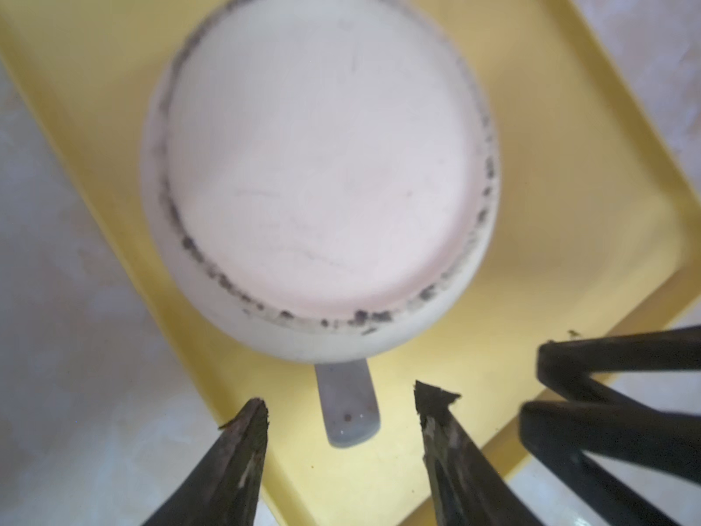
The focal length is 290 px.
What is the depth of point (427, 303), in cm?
6.3
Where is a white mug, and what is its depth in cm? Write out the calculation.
Location: (320, 165)
Edge pixels: (187, 40), (453, 304)
Span in the image = sqrt((453 - 187)**2 + (304 - 40)**2) = 375 px
Physical span ~ 7.8 cm
Depth = focal length * physical span / span in the image = 290 * 7.8 / 375 = 6.0 cm
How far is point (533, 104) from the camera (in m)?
0.171
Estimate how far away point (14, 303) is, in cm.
13.3
